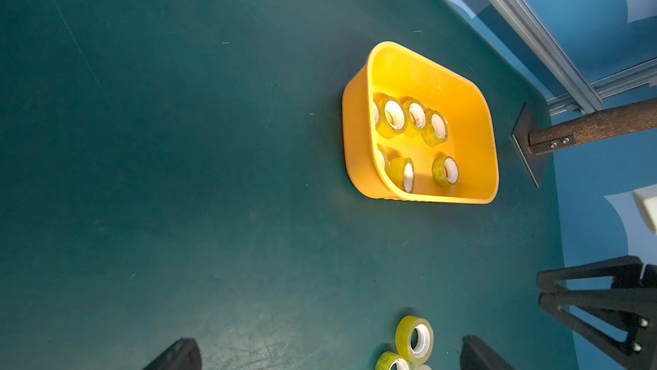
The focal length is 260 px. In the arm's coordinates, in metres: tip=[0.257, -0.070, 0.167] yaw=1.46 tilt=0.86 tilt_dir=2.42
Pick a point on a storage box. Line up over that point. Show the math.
Storage box: at (355, 138)
Where the gripper would land: (228, 284)
Gap right in the picture ≈ 0.109 m
Gap up in the picture ≈ 0.129 m
Picture right, in the arm's axes = (cos(yaw), sin(yaw)) = (cos(1.46), sin(1.46)) = (0.111, 0.994)
Picture up, in the arm's axes = (-sin(yaw), cos(yaw)) = (-0.994, 0.111)
Move = gap right × picture right + gap up × picture up = 0.109 × (0.111, 0.994) + 0.129 × (-0.994, 0.111) = (-0.116, 0.123) m
New position = tip + move = (0.257, -0.070) + (-0.116, 0.123) = (0.141, 0.053) m
Distance to move = √((-0.116)² + 0.123²) = 0.169 m
Lined up before the move (within 0.02 m)? 0.169 ≥ 0.02, so no
